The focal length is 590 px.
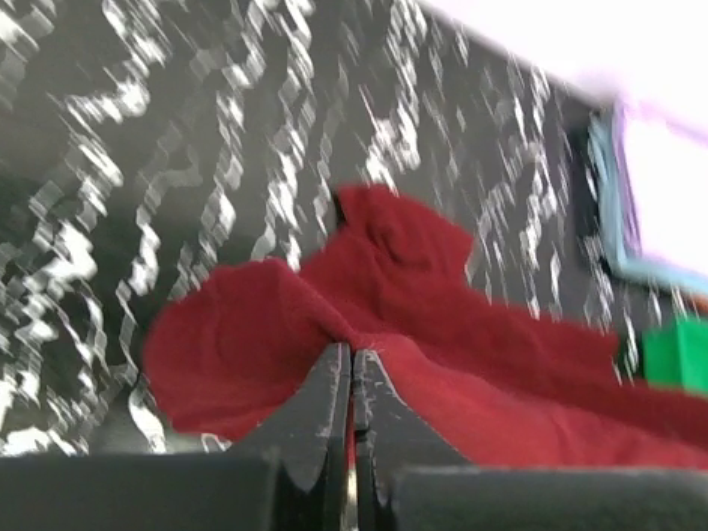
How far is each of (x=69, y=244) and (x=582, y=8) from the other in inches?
23.98

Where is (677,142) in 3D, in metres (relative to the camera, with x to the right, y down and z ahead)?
(0.456, -0.173, 0.818)

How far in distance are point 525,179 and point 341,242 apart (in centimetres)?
28.7

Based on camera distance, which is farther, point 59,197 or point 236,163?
point 236,163

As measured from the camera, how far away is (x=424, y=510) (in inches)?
1.29

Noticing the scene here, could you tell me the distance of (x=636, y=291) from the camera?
0.778 meters

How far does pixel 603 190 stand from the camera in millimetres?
785

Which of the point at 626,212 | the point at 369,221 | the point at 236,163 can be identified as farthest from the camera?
the point at 626,212

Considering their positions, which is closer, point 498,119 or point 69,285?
point 69,285

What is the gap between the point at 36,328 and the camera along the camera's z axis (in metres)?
0.425

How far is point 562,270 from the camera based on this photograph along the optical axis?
0.716 m

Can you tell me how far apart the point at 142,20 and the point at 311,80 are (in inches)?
6.55

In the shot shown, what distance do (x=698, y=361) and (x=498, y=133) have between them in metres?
0.433

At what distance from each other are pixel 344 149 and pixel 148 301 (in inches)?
9.86

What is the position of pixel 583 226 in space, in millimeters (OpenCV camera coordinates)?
(299, -50, 756)

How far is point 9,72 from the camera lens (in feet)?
1.511

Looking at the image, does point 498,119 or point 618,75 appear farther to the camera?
point 618,75

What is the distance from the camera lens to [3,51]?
0.462 metres

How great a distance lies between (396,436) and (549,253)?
2.191ft

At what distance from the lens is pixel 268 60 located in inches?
22.87

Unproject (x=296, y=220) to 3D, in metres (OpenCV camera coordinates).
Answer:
(-0.053, -0.042, 0.553)

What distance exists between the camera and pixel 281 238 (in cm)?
54.0

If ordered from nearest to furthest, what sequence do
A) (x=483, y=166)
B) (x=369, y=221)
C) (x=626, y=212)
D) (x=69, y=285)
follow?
(x=69, y=285) < (x=369, y=221) < (x=483, y=166) < (x=626, y=212)
